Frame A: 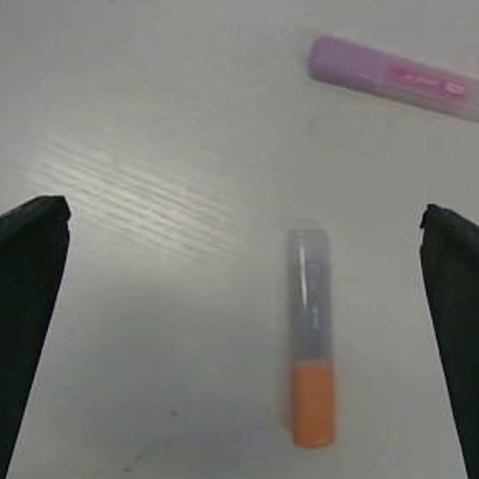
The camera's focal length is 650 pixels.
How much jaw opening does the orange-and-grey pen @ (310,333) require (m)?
0.025 m
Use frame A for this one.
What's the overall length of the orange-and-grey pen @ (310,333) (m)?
0.117 m
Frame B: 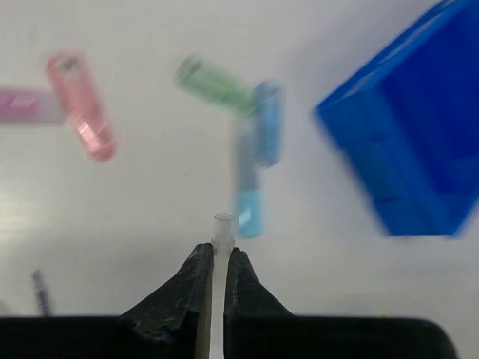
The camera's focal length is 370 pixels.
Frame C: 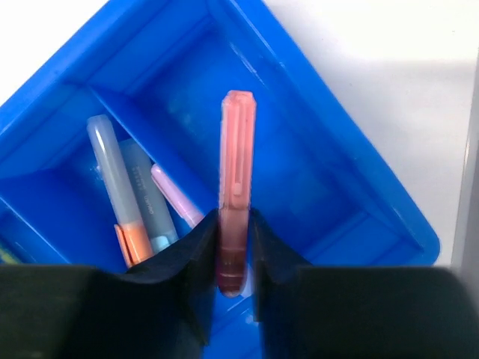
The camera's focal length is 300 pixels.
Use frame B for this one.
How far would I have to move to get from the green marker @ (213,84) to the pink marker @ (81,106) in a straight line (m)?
0.121 m
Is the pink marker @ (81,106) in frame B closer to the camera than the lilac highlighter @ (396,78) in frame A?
Yes
